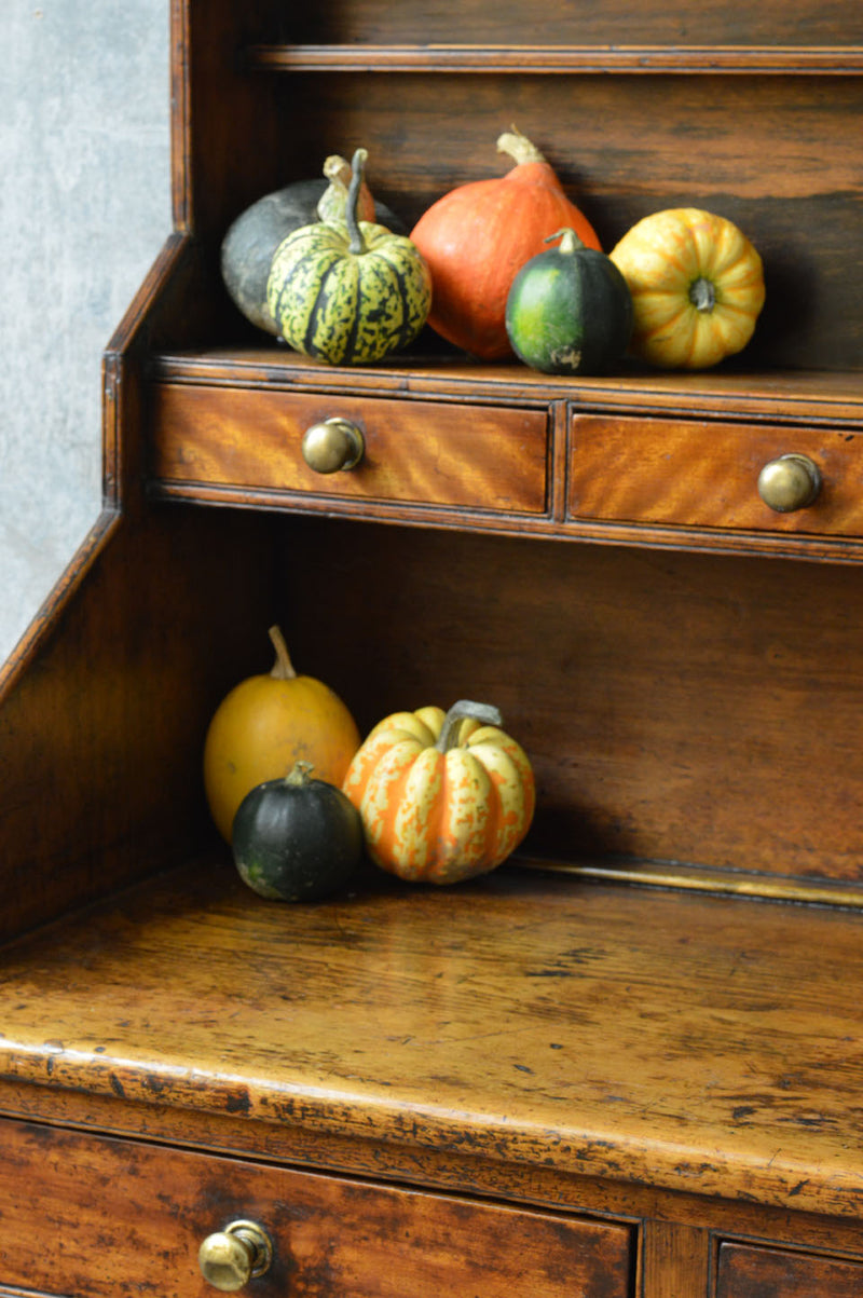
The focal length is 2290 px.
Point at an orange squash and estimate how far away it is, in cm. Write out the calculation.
Location: (491, 245)
Endpoints: (444, 337), (537, 149)
Size in pixels = sqrt((537 - 444)^2 + (337 - 149)^2) = 210 px
Real size ≈ 14.9 cm
Distance from the camera = focal length * real size / size in pixels = 2290 * 14.9 / 210 = 162.5 cm
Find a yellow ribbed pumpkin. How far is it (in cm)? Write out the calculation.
Location: (274, 736)
Endpoints: (206, 791), (331, 690)
Size in pixels = sqrt((331 - 206)^2 + (791 - 690)^2) = 161 px
Real size ≈ 12.3 cm
Distance from the camera = focal length * real size / size in pixels = 2290 * 12.3 / 161 = 175.0 cm
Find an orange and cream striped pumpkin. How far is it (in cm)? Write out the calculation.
Location: (441, 792)
Endpoints: (351, 800), (534, 786)
Size in pixels = sqrt((534 - 351)^2 + (800 - 786)^2) = 184 px
Real size ≈ 13.5 cm
Distance from the camera = focal length * real size / size in pixels = 2290 * 13.5 / 184 = 168.0 cm
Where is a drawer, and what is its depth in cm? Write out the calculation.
Location: (387, 461)
Endpoints: (153, 429), (543, 465)
Size in pixels = sqrt((543 - 153)^2 + (465 - 429)^2) = 392 px
Real size ≈ 26.9 cm
Distance from the camera = focal length * real size / size in pixels = 2290 * 26.9 / 392 = 157.1 cm
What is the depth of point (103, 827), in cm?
167.4
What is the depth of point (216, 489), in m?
1.64
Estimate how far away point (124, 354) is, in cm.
161.5
